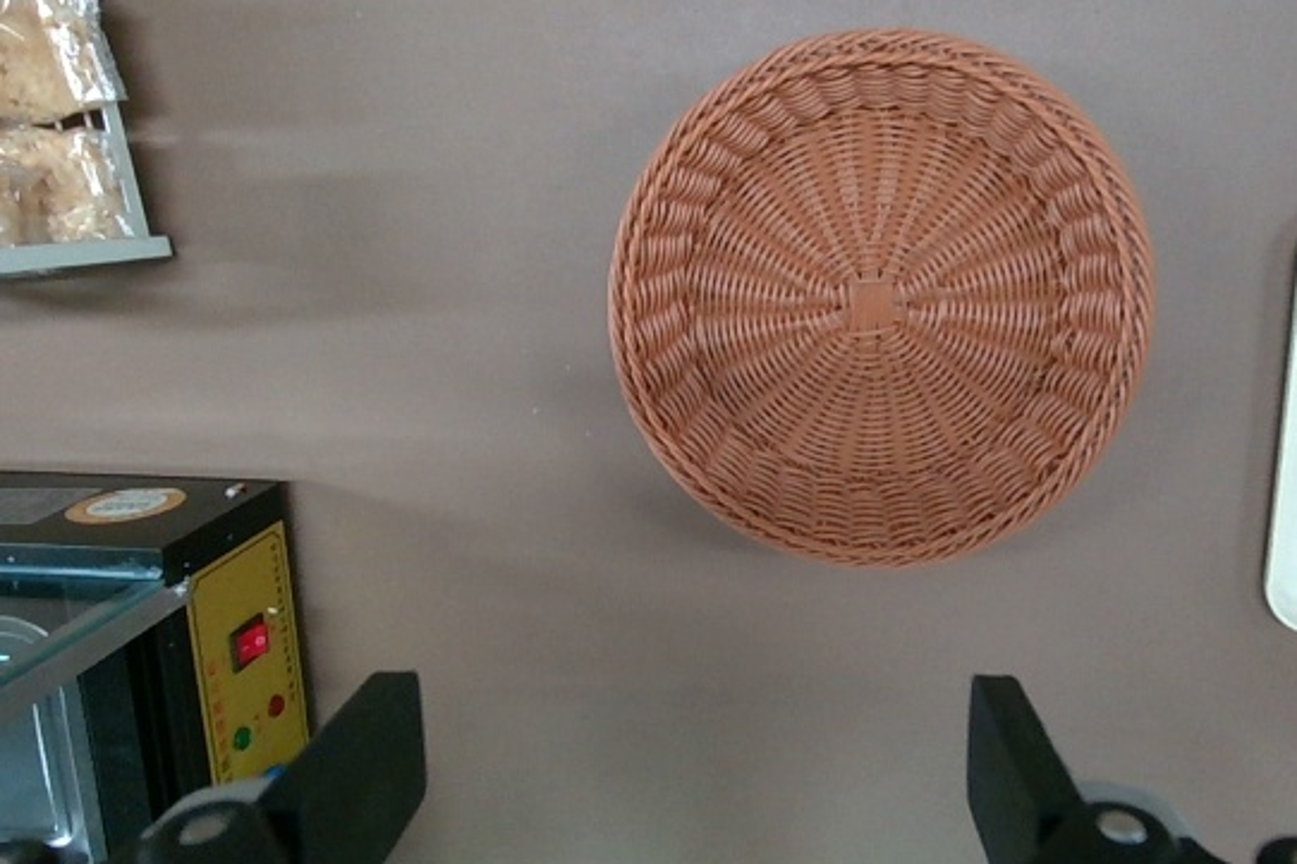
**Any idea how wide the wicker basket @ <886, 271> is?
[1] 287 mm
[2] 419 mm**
[1]

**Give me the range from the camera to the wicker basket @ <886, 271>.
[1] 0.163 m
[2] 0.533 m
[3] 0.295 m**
[2]

